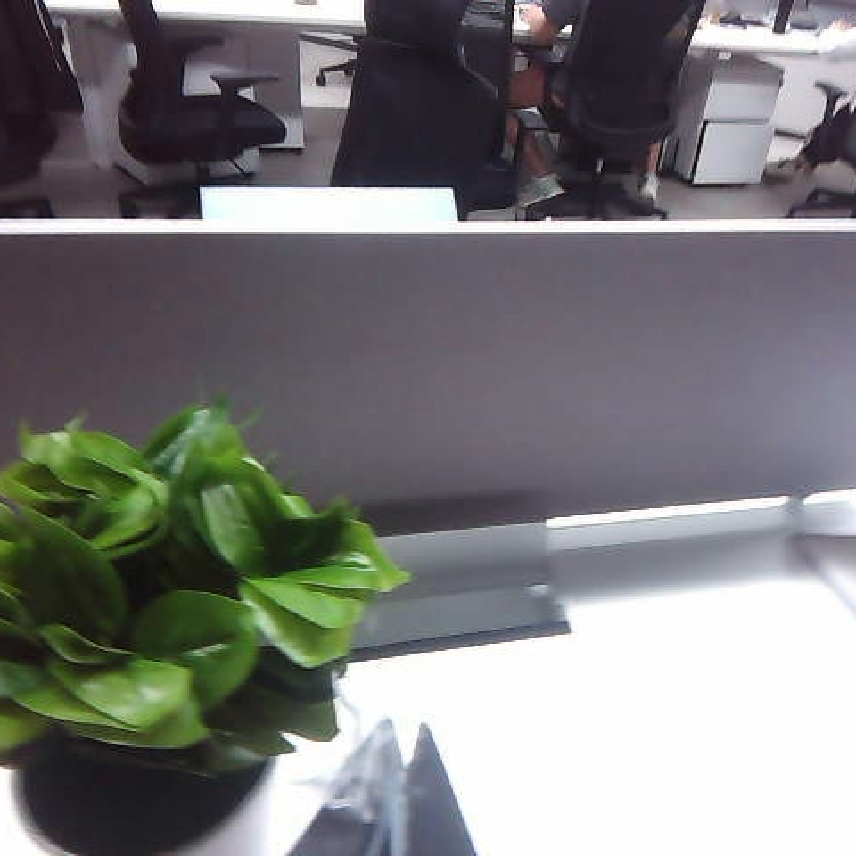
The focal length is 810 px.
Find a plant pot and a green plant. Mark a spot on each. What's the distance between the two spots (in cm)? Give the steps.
Plant pot: pixel (84, 806), depth ≈ 45.9 cm
Green plant: pixel (152, 607), depth ≈ 36.9 cm
Gap in the image plane ≈ 15.2 cm
Depth gap = 45.9 - 36.9 = 9.0 cm
Distance = √(gap in the image plane² + depth gap²) = √(15.2² + 9.0²) = 17.7 cm
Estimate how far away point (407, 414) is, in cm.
72.4
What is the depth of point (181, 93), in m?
2.786
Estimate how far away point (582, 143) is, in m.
3.441
